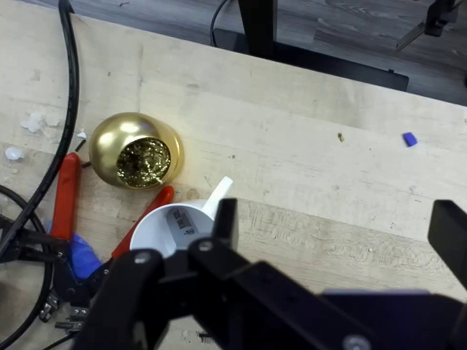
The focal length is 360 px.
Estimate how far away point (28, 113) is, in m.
0.35
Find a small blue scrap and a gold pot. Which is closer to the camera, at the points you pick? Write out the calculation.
Small blue scrap: at (409, 139), depth ≈ 34.1 cm
Gold pot: at (135, 145), depth ≈ 28.8 cm
Compare the depths: 28.8 < 34.1
Answer: gold pot
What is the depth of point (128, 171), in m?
0.29
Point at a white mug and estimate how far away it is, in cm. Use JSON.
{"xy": [178, 222], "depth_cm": 29.0}
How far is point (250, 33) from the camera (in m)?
0.94
